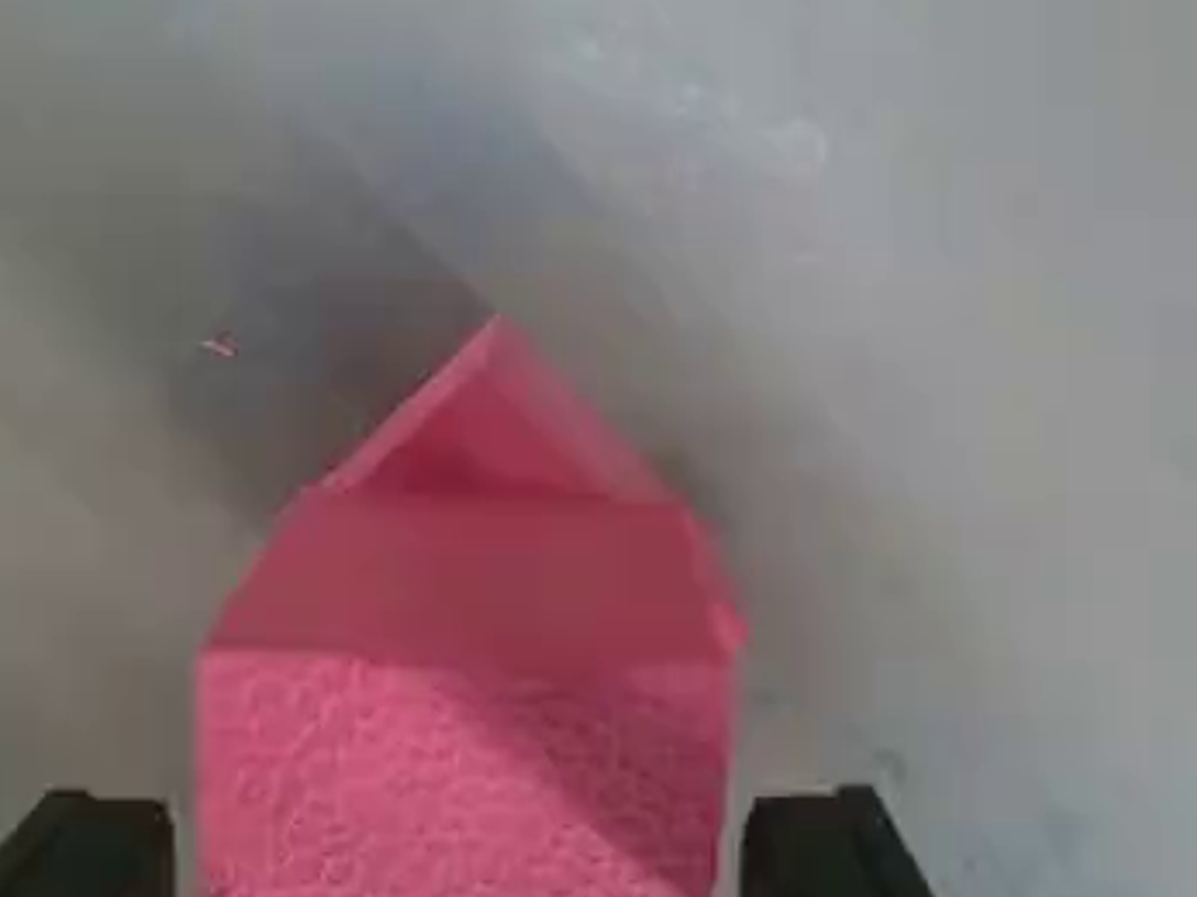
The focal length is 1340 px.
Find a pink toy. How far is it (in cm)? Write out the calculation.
Pixel: (467, 667)
Edges: (197, 710), (728, 727)
Size in the image = sqrt((728 - 197)^2 + (727 - 710)^2) = 531 px
Real size ≈ 5.8 cm
Depth = focal length * real size / size in the image = 1340 * 5.8 / 531 = 14.6 cm
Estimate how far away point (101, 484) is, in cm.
26.6
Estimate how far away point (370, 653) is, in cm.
14.7
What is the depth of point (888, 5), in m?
0.248
